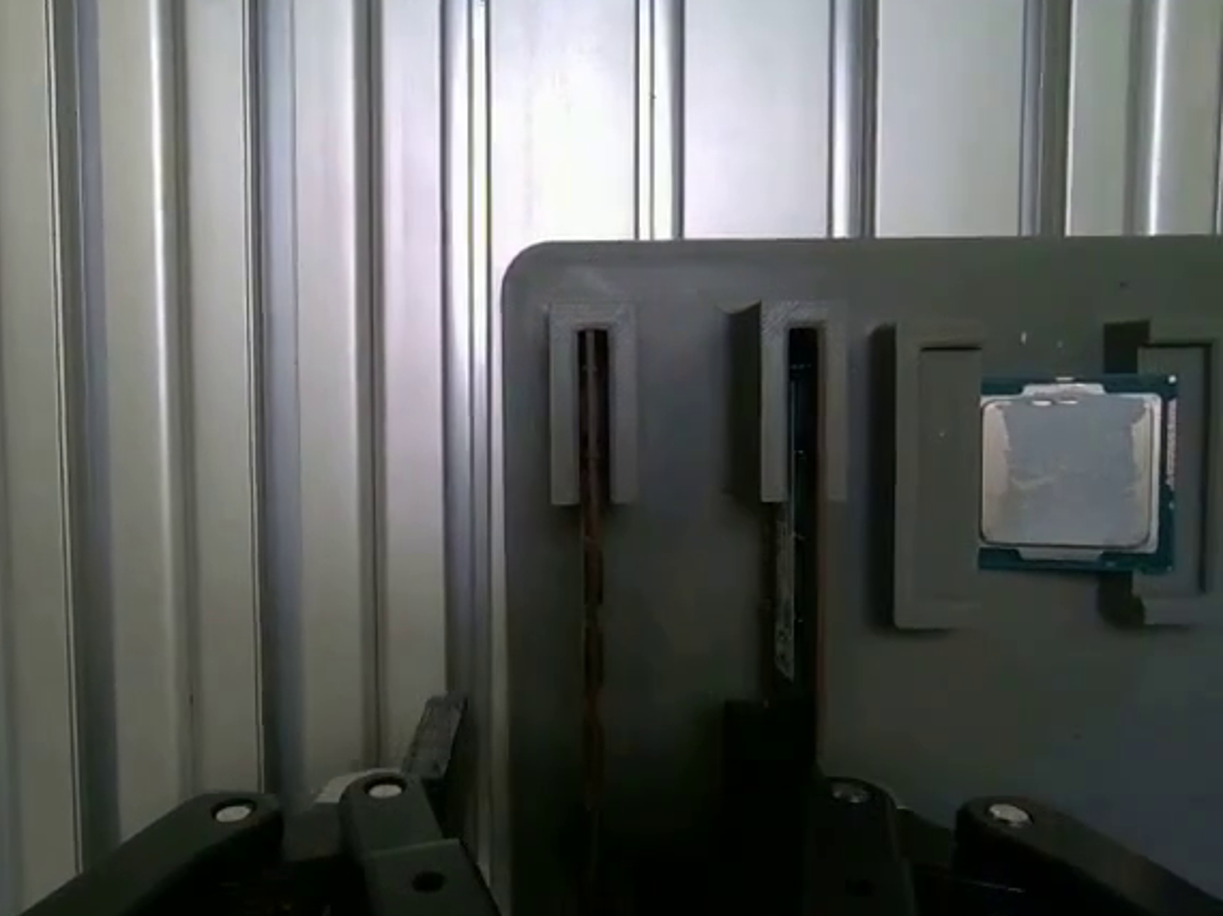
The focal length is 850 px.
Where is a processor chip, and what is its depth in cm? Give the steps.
Position in the image: (1078, 451)
Edges: (1075, 566), (1078, 377)
Apparent size = sqrt((1078 - 1075)**2 + (566 - 377)**2) = 189 px
Physical size ~ 3.6 cm
Depth = focal length * physical size / apparent size = 850 * 3.6 / 189 = 16.2 cm
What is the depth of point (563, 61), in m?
0.169
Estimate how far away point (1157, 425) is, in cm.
15.4
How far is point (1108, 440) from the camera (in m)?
0.156
